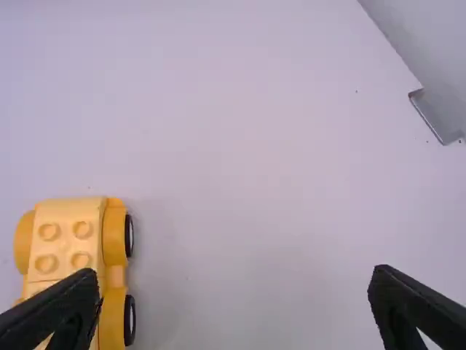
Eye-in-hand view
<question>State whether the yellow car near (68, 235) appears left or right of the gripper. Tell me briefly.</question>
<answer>Left, that's it.</answer>
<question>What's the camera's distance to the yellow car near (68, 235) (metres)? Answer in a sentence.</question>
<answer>The camera is 0.146 meters from the yellow car near (68, 235).</answer>
